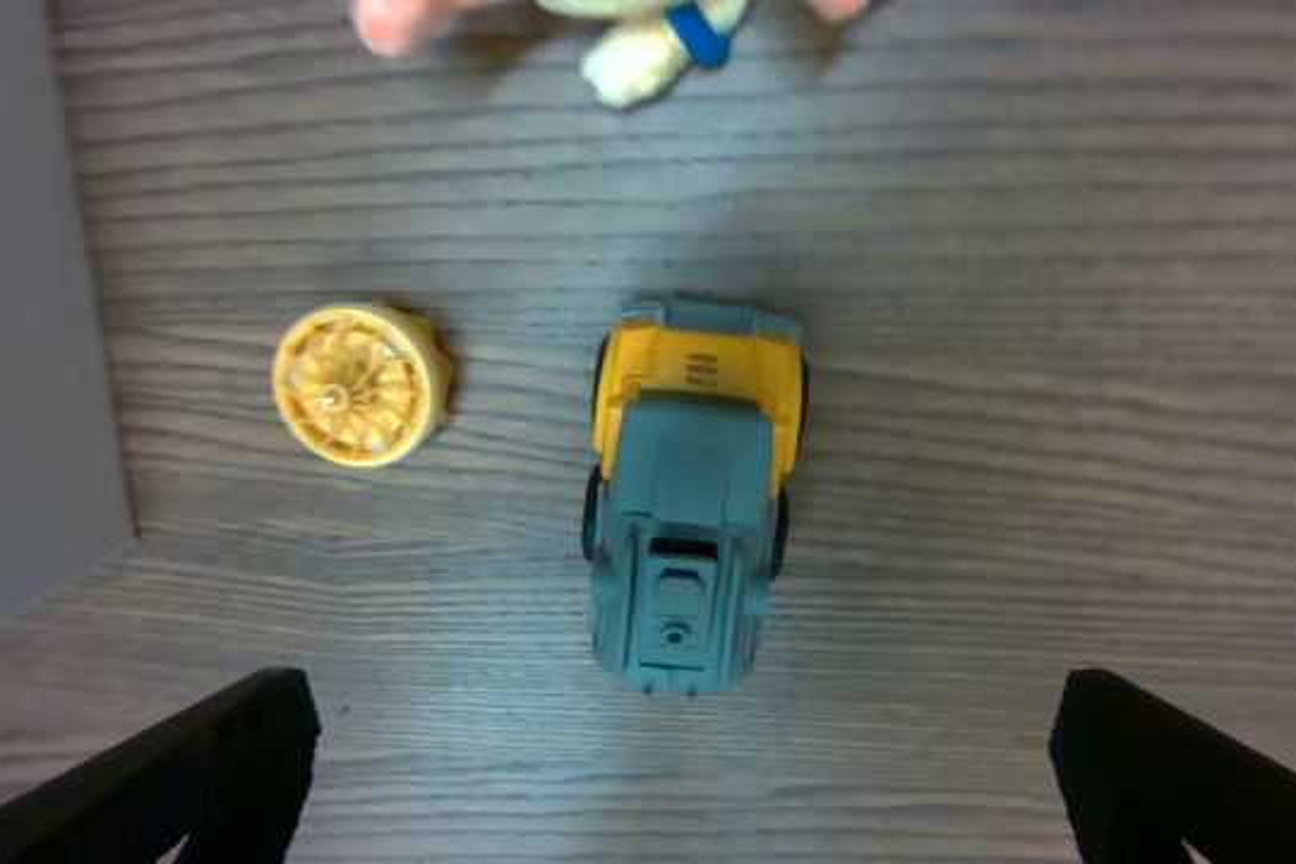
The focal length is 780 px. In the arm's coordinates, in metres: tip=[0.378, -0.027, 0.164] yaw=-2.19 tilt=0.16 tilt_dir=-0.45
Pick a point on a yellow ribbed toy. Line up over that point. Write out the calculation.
Yellow ribbed toy: at (361, 363)
Going straight down, the gripper lands at: (685, 459)
Gap right in the image ~ -0.101 m
Gap up in the image ~ 0.014 m
Image right, in the arm's axes = (cos(yaw), sin(yaw)) = (cos(-2.19), sin(-2.19)) = (-0.580, -0.814)
Image up, in the arm's axes = (-sin(yaw), cos(yaw)) = (0.814, -0.580)
Move = gap right * image right + gap up * image up = -0.101 * (-0.580, -0.814) + 0.014 * (0.814, -0.580) = (0.070, 0.074) m
Target = tip + move = (0.378, -0.027) + (0.070, 0.074) = (0.448, 0.047) m
Distance to move = sqrt(0.070**2 + 0.074**2) = 0.102 m
Lined up already (within 0.02 m)? 0.102 >= 0.02, so no
